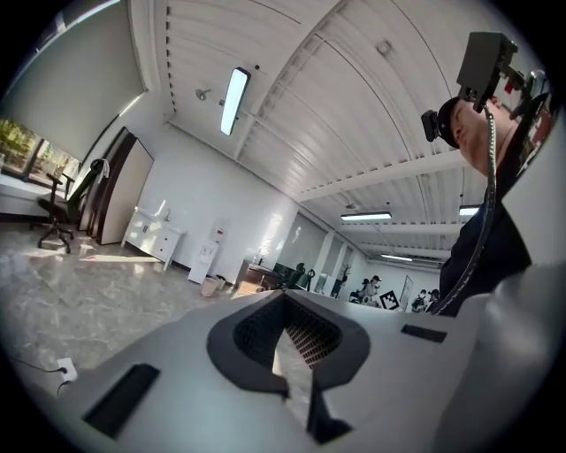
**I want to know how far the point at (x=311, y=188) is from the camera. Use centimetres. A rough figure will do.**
322 cm

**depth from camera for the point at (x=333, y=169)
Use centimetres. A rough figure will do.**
230 cm

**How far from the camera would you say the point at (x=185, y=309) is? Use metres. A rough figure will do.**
1.35 m

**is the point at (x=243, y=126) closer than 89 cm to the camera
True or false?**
False

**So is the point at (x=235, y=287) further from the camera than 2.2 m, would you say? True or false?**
True

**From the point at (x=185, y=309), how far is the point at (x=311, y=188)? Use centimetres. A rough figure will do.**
343 cm

